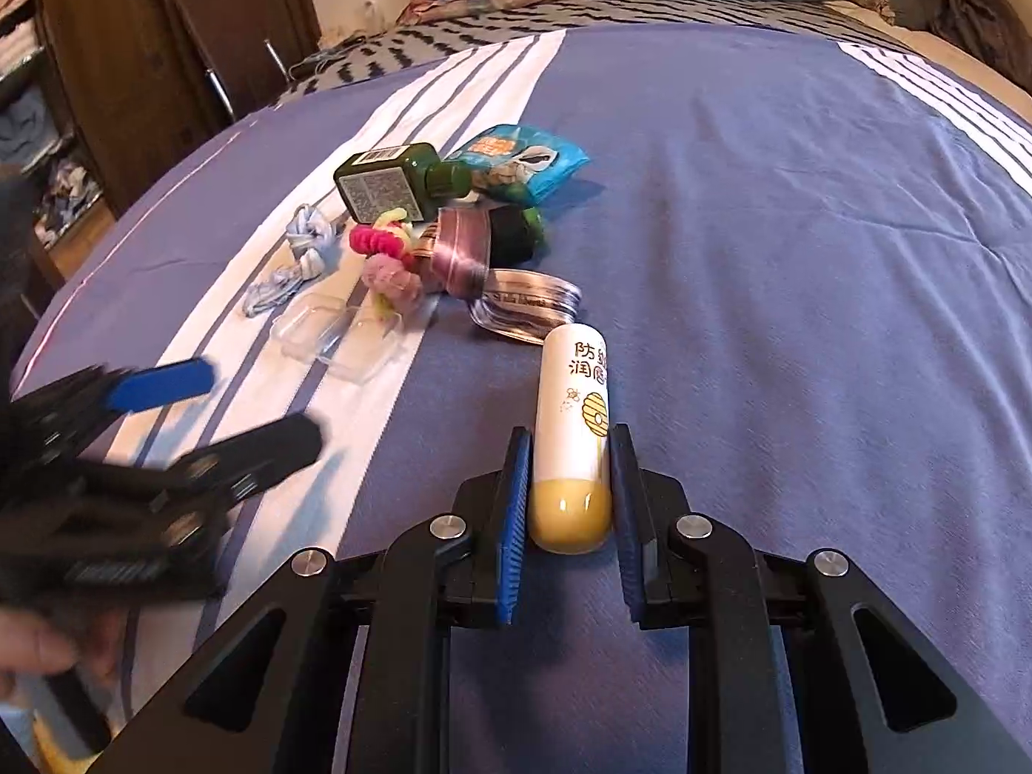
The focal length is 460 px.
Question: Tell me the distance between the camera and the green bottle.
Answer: Roughly 21.5 centimetres.

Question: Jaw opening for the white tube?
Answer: Roughly 1.8 centimetres.

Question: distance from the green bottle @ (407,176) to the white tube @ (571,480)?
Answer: Roughly 18.1 centimetres.

